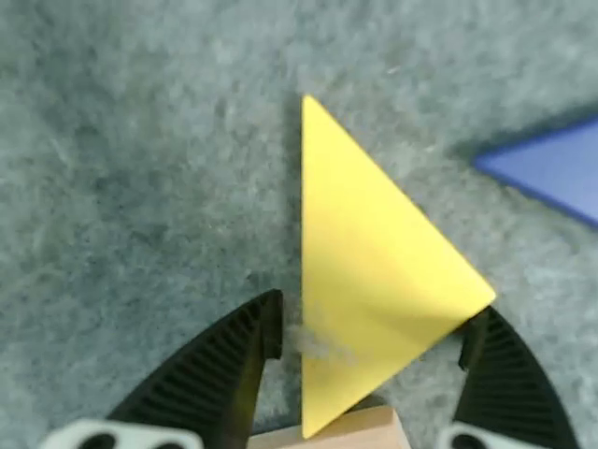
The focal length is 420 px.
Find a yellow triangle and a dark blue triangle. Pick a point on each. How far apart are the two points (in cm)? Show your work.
Yellow triangle: pixel (389, 287), depth ≈ 11.0 cm
Dark blue triangle: pixel (553, 167), depth ≈ 9.7 cm
Gap in the image plane ≈ 4.6 cm
Depth gap = 11.0 - 9.7 = 1.3 cm
Straight-line distance = √(gap in the image plane² + depth gap²) = √(4.6² + 1.3²) = 4.8 cm
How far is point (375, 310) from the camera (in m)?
0.112
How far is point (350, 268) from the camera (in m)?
0.109
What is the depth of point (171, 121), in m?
0.121
